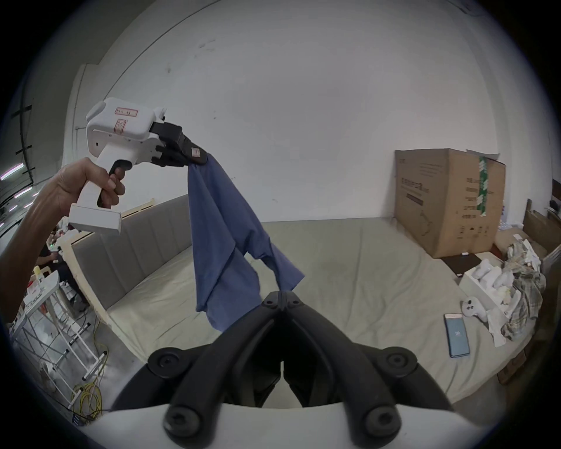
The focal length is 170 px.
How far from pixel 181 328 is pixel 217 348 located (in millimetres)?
553

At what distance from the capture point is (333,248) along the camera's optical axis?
0.792 m

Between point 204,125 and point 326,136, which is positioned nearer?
point 326,136

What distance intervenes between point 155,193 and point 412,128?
8.314 feet

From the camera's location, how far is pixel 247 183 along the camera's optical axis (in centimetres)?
127.2

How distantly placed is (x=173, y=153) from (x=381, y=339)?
2.029 ft

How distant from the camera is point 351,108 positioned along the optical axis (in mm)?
886

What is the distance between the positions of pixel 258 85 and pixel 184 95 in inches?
30.46

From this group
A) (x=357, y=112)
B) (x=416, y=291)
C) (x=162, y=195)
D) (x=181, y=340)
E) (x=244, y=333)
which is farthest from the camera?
(x=162, y=195)

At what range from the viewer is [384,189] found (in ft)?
3.404

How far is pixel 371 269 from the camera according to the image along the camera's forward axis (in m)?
0.591

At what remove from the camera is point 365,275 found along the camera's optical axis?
564mm

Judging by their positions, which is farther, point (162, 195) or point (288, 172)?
point (162, 195)

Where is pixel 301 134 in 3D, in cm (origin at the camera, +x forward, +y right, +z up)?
(104.4, 14.6, 63.1)

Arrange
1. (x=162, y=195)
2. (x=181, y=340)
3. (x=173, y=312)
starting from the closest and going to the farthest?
1. (x=181, y=340)
2. (x=173, y=312)
3. (x=162, y=195)

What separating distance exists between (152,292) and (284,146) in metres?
1.202

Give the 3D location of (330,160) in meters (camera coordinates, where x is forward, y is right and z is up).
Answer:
(1.068, 0.345, 0.444)

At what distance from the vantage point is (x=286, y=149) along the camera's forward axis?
1.109 metres

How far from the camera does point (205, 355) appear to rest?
0.047 meters

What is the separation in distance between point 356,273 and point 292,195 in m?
0.784

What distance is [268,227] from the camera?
1.192m

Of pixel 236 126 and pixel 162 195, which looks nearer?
pixel 236 126

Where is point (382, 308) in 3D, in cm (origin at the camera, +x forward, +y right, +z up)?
(40.6, 31.4, -25.7)
